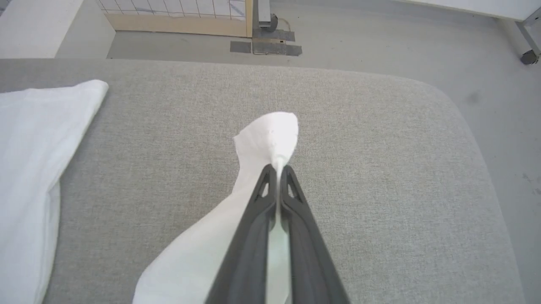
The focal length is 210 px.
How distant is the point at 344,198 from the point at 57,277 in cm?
24.7

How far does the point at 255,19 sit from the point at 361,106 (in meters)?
0.632

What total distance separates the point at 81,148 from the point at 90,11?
68.2 cm

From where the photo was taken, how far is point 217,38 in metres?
0.735

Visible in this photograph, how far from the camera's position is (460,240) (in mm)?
201

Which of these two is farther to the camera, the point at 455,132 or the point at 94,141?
the point at 455,132

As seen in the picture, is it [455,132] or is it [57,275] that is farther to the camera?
[455,132]

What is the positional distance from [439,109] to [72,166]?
0.415 m

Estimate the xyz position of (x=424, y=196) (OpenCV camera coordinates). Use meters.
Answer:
(0.162, 0.047, 0.215)

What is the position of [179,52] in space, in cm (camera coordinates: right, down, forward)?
(-30.4, -33.5, 69.5)

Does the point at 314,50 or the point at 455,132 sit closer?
the point at 455,132

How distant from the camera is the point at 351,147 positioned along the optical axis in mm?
226

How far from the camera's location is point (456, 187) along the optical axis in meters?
0.225

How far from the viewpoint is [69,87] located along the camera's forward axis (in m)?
0.219

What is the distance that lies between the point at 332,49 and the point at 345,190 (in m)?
0.712

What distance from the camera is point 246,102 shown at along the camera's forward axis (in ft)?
0.780

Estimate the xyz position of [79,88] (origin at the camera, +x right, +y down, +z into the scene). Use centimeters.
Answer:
(-20.5, -6.8, 21.7)

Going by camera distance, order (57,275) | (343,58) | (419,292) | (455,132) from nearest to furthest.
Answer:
(57,275)
(419,292)
(455,132)
(343,58)

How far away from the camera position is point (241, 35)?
0.720 meters

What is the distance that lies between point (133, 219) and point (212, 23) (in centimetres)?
69.4

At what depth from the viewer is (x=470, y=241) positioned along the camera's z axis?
0.202 meters

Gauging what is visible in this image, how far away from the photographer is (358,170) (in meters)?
0.215

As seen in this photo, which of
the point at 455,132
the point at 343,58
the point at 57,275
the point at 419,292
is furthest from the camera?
the point at 343,58
